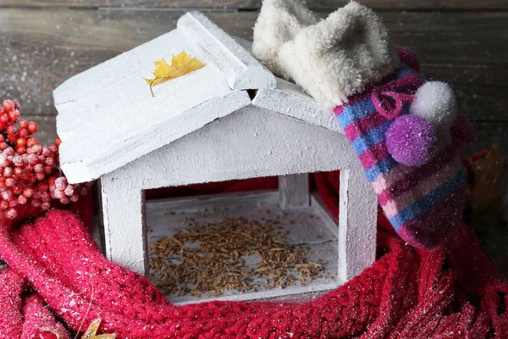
In this image, the depth of the white pom pom @ (x=435, y=104) is roughly 78 cm.
In this image, the depth of the purple pom pom @ (x=411, y=140) is roughly 75 cm.
In this image, the depth of the white birdhouse is roughly 79 cm.
In this image, the depth of point (x=350, y=237) is roughly 84 cm.
In this image, the depth of point (x=301, y=251) is roughly 92 cm.
In this image, the depth of point (x=13, y=198) is roughly 87 cm.
The z-distance from the camera to point (x=182, y=108) is 77 cm.
The distance separating the white birdhouse @ (x=209, y=147) and the white pom pom @ (x=435, y=104) is roughly 18 cm.
